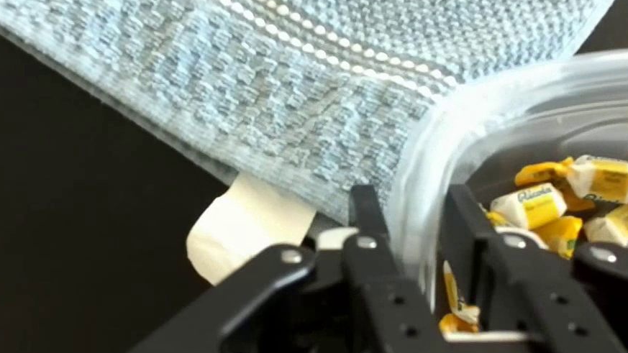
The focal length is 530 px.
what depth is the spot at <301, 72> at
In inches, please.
8.1 inches.

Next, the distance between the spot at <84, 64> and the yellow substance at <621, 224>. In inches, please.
8.1 inches.

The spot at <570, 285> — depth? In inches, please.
4.0 inches.

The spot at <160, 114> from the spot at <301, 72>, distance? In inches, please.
2.3 inches.

